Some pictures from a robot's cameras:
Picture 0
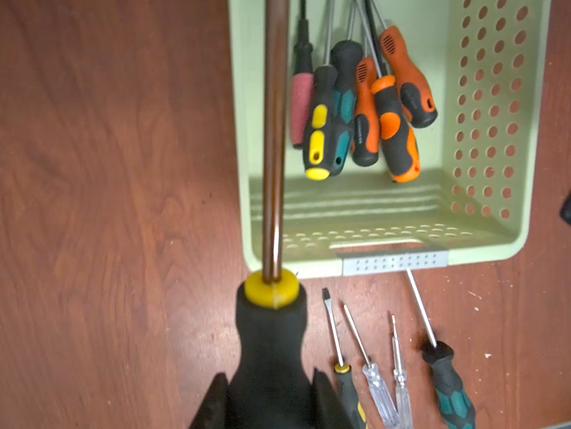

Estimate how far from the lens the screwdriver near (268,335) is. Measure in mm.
~78 millimetres
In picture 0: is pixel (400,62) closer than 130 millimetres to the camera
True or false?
False
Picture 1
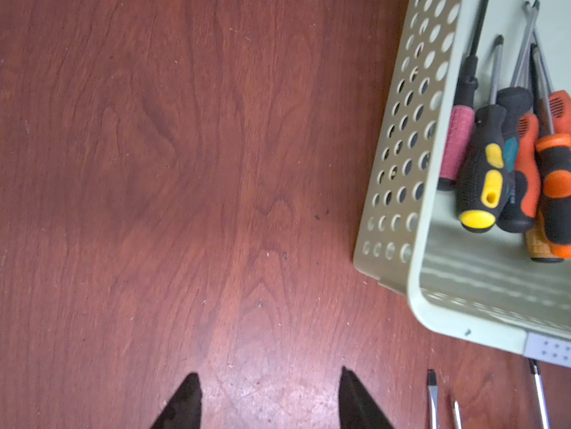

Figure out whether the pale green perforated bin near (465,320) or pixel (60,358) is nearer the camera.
The pale green perforated bin near (465,320)
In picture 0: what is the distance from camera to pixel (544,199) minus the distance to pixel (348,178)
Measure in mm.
~49 millimetres
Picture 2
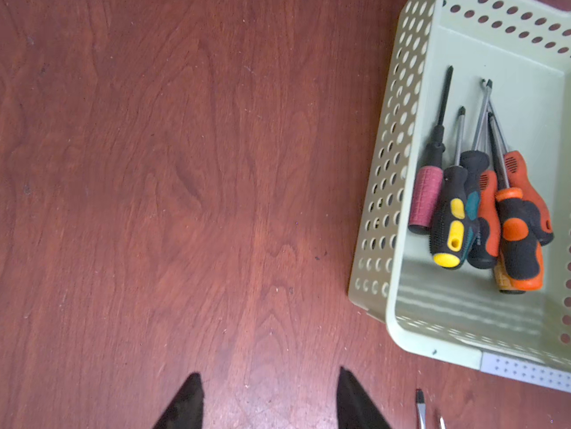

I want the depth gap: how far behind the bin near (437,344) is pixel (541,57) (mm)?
~134 millimetres
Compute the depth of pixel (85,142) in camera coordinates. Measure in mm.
~234 millimetres
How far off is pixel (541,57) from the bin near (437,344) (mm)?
~314 millimetres
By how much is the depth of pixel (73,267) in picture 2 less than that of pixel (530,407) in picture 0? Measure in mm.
143 millimetres
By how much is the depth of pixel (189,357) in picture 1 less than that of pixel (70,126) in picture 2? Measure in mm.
39 millimetres
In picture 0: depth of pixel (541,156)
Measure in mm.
~321 millimetres
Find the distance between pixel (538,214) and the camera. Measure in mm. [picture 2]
~273 millimetres
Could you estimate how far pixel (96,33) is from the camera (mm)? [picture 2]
~245 millimetres
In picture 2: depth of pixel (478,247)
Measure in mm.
~265 millimetres
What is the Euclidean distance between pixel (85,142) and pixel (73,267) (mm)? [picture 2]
~94 millimetres
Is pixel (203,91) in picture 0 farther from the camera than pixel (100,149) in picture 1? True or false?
True
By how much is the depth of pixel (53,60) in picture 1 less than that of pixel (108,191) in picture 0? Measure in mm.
60 millimetres
